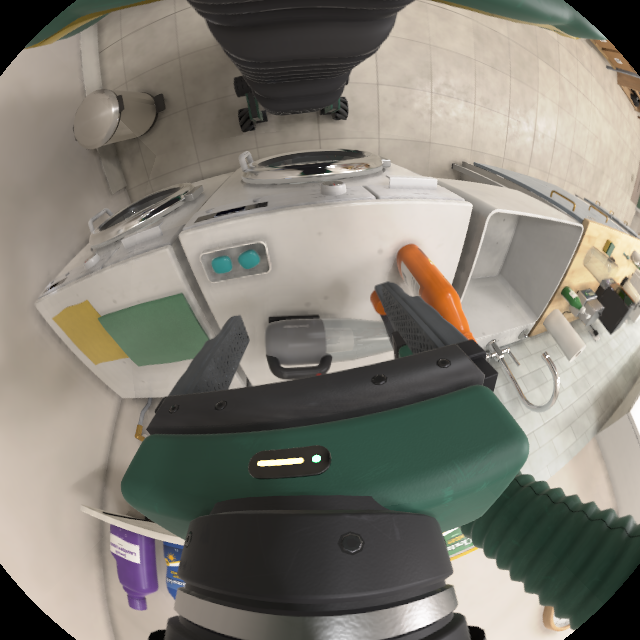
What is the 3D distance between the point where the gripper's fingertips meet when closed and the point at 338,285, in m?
0.343

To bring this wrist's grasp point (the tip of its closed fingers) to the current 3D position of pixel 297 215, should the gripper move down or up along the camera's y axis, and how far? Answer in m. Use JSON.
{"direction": "up", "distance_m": 0.177}

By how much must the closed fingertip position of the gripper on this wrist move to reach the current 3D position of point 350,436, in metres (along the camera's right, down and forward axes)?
(0.013, 0.032, -0.135)

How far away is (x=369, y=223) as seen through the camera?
1.384 feet

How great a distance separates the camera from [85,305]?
0.422 meters

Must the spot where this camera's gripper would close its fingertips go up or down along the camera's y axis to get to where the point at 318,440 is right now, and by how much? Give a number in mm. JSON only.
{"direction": "down", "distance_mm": 33}

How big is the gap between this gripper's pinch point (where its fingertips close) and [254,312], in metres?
0.381

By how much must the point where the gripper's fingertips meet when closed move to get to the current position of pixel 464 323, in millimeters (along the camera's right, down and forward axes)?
(232, 11, 148)

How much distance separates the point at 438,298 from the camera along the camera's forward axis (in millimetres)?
352

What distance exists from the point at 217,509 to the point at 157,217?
2.486 ft

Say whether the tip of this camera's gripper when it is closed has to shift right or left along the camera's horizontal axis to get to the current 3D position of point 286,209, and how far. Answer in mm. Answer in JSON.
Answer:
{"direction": "left", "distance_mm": 53}

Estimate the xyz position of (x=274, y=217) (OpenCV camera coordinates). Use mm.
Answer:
(-79, -178, 390)

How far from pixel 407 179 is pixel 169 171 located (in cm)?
114.4

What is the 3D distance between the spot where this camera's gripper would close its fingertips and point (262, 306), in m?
0.366

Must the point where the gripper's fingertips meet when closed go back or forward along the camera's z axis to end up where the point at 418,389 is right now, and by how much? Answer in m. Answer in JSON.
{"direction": "back", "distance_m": 0.126}

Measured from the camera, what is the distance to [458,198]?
420 millimetres

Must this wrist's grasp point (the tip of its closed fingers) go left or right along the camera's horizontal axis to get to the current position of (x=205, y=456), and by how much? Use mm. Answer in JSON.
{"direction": "left", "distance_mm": 24}

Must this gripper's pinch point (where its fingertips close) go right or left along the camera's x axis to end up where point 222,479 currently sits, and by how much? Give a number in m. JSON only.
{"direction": "left", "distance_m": 0.017}

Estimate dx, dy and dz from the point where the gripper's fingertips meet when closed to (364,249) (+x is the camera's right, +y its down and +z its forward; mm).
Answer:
(94, -135, 276)

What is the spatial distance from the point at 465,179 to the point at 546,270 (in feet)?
2.439
